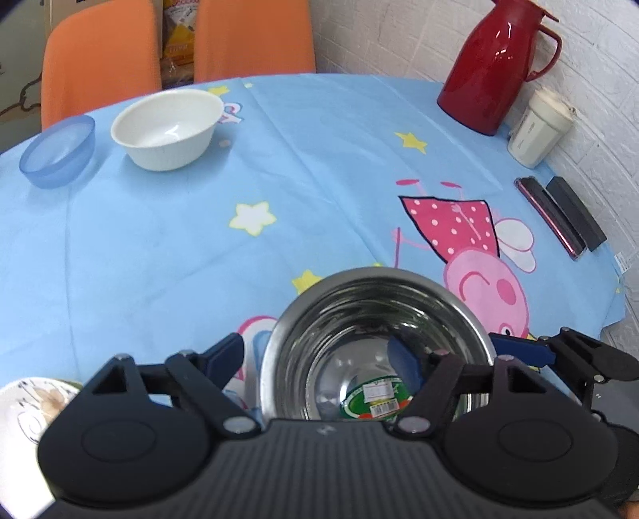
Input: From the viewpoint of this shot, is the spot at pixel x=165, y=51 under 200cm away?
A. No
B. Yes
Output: B.
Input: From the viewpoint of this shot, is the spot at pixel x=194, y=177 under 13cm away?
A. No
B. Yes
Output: A.
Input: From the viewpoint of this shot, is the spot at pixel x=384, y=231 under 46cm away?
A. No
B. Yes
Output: B.
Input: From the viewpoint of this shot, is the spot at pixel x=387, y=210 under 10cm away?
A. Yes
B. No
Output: B.
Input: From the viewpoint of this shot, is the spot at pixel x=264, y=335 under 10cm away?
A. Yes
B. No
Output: B.
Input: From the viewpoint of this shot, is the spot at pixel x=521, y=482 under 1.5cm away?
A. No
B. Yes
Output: A.
